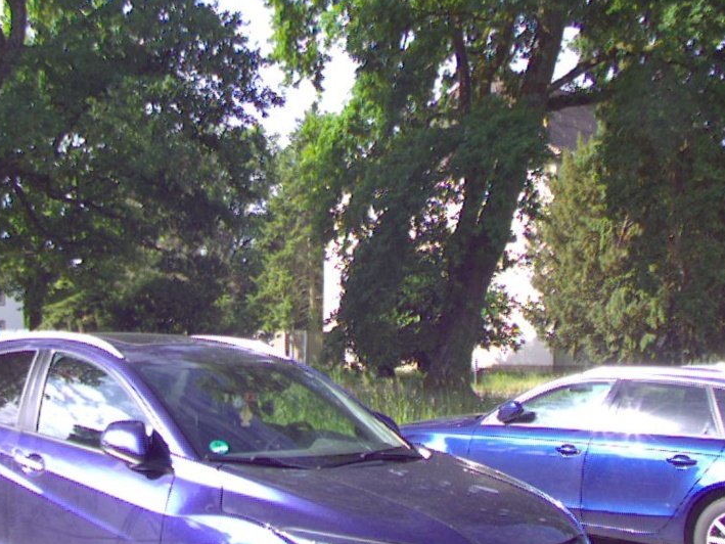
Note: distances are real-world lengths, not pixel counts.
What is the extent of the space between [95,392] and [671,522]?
416 centimetres

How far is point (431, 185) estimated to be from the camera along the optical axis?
24058 millimetres

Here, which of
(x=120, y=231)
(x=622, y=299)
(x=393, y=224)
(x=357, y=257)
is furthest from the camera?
(x=622, y=299)

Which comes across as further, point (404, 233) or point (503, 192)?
point (404, 233)

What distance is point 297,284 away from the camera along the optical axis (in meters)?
69.3

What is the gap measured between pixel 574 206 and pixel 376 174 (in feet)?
64.6

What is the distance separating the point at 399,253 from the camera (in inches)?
944

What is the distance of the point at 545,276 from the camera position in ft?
153

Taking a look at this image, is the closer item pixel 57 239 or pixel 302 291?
pixel 57 239

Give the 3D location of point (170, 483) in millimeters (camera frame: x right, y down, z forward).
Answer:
(-765, 810, 3935)

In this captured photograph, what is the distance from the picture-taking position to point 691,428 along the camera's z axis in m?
7.55

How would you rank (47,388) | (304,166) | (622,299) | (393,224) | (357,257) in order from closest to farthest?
(47,388)
(393,224)
(357,257)
(304,166)
(622,299)

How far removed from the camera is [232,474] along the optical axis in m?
3.80

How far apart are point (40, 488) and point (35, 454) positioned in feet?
0.53

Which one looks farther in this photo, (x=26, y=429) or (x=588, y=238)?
(x=588, y=238)

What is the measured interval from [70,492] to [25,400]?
0.78 m

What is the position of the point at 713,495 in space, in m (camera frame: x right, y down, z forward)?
(2.43, 1.52, 7.44)

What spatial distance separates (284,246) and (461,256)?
46.9m

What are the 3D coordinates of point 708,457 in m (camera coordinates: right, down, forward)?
(2.35, 1.25, 7.30)

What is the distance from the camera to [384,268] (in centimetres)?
2428

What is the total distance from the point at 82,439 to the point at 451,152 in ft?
63.4

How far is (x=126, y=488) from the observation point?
4.05m

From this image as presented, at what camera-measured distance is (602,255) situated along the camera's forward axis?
4348 centimetres
